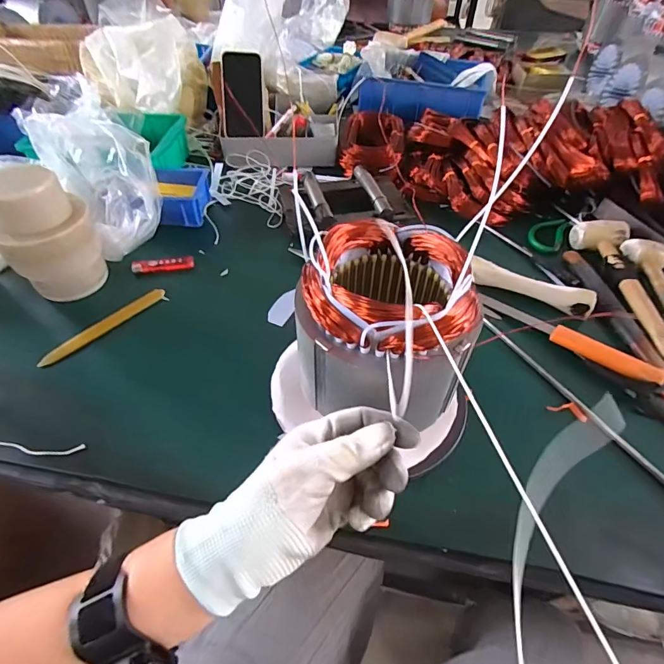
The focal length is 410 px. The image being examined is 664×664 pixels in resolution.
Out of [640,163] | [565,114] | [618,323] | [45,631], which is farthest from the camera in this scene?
[565,114]

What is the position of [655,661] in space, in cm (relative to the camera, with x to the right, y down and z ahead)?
(71.9, 73.3, 91.0)

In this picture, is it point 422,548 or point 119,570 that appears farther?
point 422,548

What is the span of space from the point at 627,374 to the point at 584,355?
0.153 feet

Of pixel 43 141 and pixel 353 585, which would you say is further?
pixel 43 141

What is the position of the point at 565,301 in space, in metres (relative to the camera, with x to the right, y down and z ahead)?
(0.305, -0.039, 0.537)

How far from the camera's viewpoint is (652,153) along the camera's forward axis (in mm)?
687

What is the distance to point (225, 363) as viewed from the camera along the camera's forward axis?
549mm

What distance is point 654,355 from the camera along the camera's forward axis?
48.4 cm

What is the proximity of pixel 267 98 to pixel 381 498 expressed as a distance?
0.771 meters

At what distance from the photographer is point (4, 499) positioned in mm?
780

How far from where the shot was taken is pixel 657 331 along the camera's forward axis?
1.679 feet

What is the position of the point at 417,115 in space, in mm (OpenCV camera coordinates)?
(200, -509, 962)

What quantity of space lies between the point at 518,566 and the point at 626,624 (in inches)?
36.54

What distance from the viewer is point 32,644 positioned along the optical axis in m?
0.250

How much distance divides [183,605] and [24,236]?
455 millimetres

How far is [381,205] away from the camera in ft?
2.098

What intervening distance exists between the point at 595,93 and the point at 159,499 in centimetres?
131.7

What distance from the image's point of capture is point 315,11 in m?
1.273

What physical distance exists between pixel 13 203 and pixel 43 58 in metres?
0.603

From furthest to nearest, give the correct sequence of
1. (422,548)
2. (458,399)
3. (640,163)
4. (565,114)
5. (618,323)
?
(565,114), (640,163), (618,323), (458,399), (422,548)

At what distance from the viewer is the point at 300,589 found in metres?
0.504

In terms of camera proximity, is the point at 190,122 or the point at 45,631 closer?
the point at 45,631
